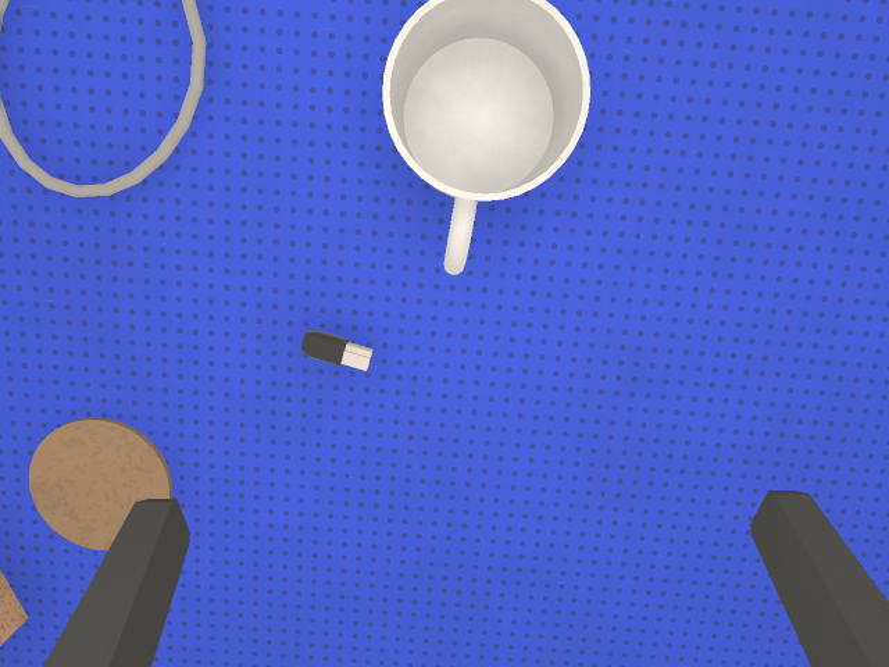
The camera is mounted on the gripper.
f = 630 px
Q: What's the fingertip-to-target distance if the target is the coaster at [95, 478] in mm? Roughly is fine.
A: Roughly 350 millimeters.
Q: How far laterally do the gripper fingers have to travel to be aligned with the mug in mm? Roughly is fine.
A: I'd say 25 millimeters to the right.
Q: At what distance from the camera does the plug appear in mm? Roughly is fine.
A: I'd say 352 millimeters.
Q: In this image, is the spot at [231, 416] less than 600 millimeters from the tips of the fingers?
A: yes
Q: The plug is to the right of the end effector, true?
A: no
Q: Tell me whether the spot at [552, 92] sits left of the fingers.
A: no
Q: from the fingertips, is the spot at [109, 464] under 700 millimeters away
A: yes
